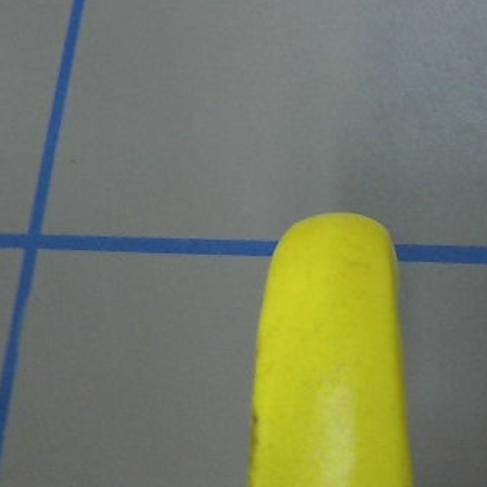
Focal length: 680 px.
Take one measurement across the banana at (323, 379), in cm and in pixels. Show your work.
Physical span ≈ 3.5 cm
Edge pixels: (255, 379), (401, 379)
Apparent span = 401 - 255 = 146 px
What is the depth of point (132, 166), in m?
0.47
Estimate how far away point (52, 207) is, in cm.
47.0
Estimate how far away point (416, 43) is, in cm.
44.0
